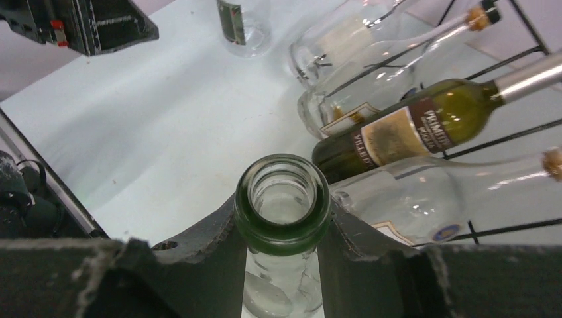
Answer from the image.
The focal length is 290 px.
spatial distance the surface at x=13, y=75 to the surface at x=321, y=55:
22 inches
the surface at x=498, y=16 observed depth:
11 inches
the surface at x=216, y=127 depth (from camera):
19 inches
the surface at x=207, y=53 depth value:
22 inches
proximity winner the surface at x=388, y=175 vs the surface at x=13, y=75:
the surface at x=388, y=175
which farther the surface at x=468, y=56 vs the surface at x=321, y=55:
the surface at x=468, y=56
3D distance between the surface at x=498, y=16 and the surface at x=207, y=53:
18 inches
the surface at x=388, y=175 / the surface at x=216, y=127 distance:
12 inches
